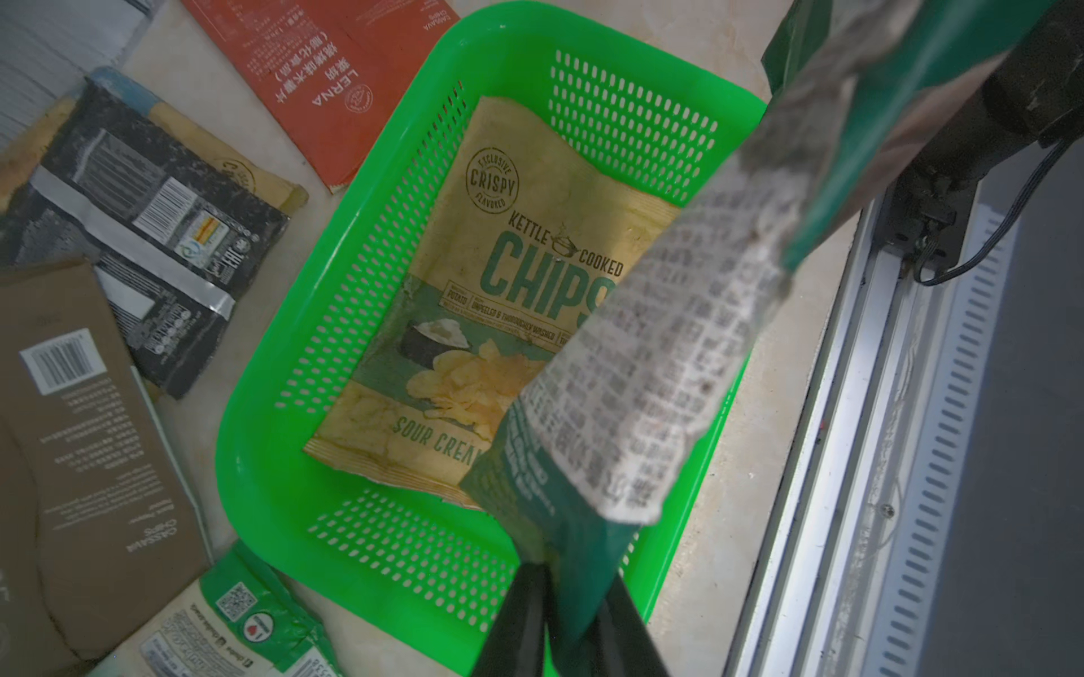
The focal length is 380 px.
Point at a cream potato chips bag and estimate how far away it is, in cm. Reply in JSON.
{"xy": [540, 233], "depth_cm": 31.9}
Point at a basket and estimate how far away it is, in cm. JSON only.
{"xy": [415, 560], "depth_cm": 23.7}
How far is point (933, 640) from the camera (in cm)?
28.6
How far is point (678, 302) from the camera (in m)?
0.062
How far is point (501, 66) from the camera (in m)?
0.281
